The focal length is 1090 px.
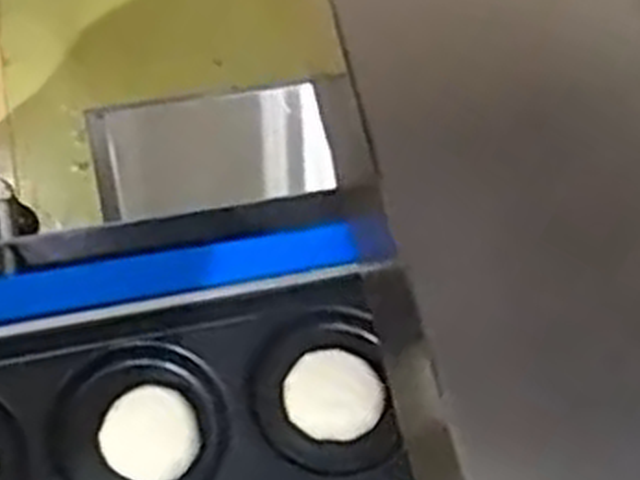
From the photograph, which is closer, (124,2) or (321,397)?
(321,397)

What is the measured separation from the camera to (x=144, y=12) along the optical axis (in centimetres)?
172.9

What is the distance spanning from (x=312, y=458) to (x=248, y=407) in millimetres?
49

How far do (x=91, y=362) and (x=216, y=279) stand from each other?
8.8cm

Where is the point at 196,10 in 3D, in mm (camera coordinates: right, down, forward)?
(-192, -355, 1693)

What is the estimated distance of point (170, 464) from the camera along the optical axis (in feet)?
2.04

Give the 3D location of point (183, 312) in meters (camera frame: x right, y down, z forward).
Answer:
(-0.082, 0.044, 0.648)

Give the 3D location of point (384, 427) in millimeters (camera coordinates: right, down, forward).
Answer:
(38, 110, 638)

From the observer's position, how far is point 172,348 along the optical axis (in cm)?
64.4

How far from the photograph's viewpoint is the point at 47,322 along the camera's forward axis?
0.64 meters

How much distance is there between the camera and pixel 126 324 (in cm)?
64.4

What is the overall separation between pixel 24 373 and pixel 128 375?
0.06 metres

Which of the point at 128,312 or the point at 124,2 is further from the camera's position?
the point at 124,2

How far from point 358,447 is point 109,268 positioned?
0.596 feet

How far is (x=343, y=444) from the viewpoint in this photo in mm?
638

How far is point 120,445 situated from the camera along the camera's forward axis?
620 mm

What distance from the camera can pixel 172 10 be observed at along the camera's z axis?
171.3 centimetres

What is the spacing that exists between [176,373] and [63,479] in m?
0.09

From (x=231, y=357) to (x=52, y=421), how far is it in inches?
4.34

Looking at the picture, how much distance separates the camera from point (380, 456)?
63.4 centimetres
